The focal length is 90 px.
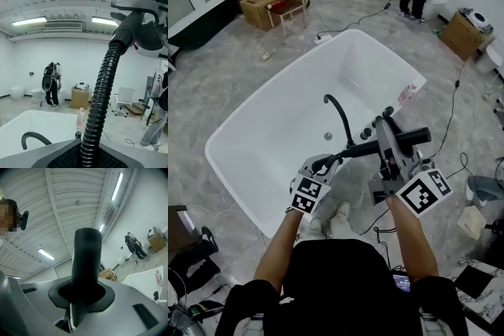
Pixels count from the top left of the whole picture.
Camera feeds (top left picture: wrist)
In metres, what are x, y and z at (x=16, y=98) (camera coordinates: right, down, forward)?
(-2.734, 0.519, 3.136)

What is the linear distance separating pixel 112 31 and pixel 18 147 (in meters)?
4.214

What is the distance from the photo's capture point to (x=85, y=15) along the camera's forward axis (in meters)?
2.525

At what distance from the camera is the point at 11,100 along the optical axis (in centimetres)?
296.0

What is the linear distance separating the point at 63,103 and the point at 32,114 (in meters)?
2.272

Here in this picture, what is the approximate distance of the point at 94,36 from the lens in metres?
3.128

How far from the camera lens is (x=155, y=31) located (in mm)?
127

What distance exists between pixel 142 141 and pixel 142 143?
44 millimetres

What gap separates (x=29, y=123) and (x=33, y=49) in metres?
3.630

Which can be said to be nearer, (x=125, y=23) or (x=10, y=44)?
(x=125, y=23)

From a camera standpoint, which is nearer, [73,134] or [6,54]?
[73,134]

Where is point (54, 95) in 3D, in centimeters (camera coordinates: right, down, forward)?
(-92.2, 36.6, 274.9)

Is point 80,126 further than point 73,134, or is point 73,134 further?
point 73,134

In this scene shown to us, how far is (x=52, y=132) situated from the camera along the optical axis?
0.996 m

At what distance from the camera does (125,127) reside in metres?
1.942

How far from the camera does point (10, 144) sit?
2.028ft

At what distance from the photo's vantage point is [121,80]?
3.652 metres
